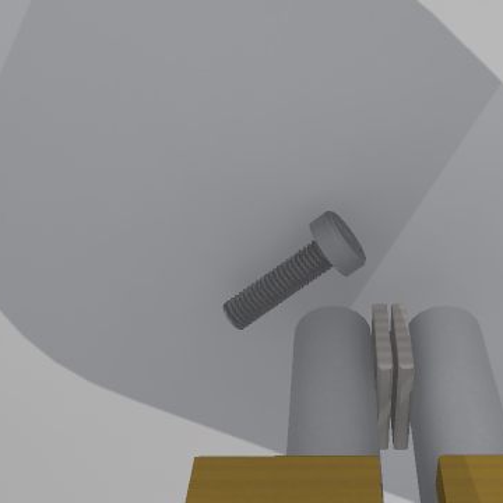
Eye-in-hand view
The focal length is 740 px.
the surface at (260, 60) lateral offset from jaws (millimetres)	20 left
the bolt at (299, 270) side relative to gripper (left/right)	left
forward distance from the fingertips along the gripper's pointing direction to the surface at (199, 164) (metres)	0.01
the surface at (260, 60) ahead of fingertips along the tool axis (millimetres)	11
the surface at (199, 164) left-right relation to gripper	left
